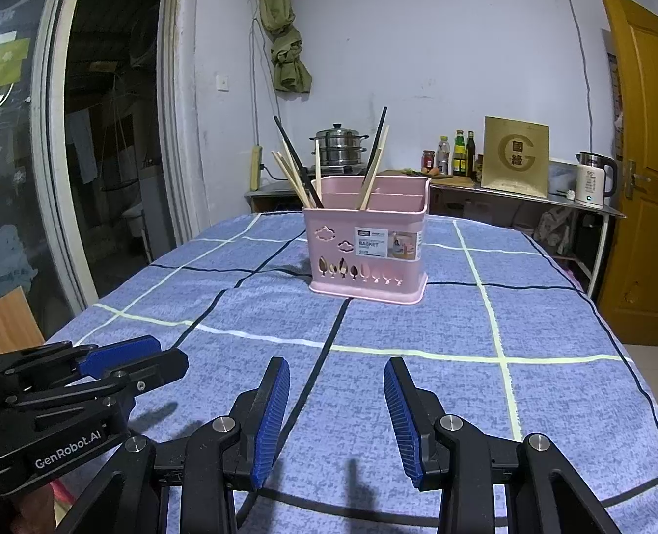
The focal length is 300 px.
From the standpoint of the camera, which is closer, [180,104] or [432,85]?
[180,104]

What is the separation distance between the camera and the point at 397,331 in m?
0.29

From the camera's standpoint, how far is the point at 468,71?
127.2 centimetres

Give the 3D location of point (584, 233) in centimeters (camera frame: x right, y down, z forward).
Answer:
(135.9, -21.3, 117.9)

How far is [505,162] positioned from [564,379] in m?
1.11

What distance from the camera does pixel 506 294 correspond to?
0.34 m

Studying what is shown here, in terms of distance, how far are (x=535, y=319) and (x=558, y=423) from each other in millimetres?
152

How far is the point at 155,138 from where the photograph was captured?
2.42m

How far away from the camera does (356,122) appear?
1.64 metres

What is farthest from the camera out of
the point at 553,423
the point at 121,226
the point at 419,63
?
the point at 121,226

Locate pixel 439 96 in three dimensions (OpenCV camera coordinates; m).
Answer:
(0.596, -0.952, 1.398)

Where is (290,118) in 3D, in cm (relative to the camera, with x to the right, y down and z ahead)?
(-24.7, -95.7, 176.4)

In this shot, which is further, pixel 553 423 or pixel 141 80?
pixel 141 80

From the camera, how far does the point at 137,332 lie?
321 millimetres

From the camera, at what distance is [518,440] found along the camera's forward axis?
0.16m

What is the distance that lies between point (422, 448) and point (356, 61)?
1905mm

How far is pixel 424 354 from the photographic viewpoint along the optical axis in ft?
0.85

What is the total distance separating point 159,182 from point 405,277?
6.083ft

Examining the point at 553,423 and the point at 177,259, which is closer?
the point at 553,423

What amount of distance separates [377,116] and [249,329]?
1.61 meters

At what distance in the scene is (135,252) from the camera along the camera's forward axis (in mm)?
2843

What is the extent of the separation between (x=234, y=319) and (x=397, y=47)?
174.7cm

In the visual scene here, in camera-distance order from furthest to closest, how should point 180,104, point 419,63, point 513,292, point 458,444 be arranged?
point 419,63, point 180,104, point 513,292, point 458,444
